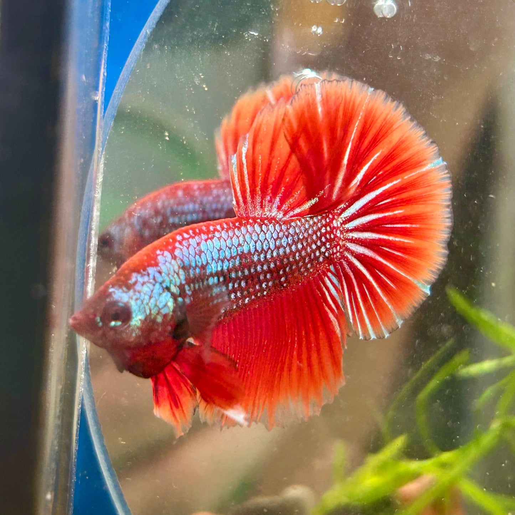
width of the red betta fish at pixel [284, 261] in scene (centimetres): 3.0
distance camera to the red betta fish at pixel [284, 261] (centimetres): 7.9
